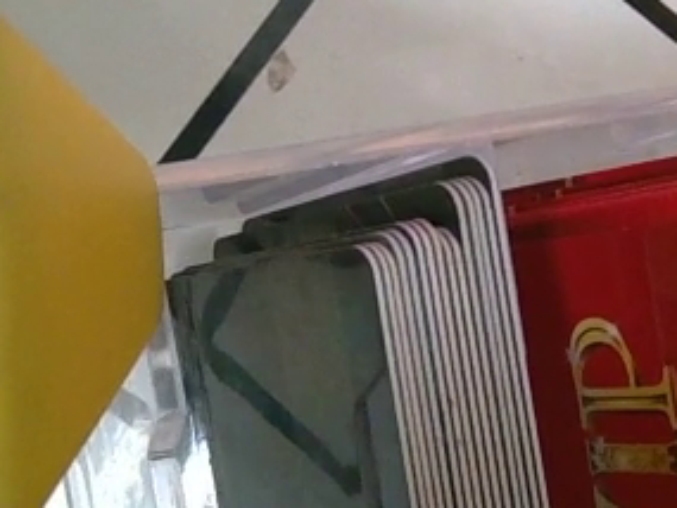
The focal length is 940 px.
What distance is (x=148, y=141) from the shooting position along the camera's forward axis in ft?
0.45

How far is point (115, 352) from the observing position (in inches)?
2.87

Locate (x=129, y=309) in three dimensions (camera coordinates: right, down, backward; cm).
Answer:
(-1.6, 0.4, -7.7)

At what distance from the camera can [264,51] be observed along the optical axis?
0.14 metres

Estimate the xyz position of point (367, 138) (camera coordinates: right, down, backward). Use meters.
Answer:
(0.004, -0.017, -0.140)

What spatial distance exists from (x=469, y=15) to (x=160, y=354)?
68 mm

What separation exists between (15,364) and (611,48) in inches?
4.44

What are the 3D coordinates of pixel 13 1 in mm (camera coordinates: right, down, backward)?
(-44, -35, -135)

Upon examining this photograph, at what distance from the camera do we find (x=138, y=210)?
79mm

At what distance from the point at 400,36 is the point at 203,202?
0.125 feet

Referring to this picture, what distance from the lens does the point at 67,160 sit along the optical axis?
0.217ft

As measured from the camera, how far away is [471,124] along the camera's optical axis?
141 millimetres

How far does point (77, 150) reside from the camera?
67 millimetres

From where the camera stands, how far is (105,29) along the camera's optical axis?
13.6 cm

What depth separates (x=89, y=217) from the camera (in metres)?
0.07

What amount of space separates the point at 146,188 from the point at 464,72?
0.239 feet
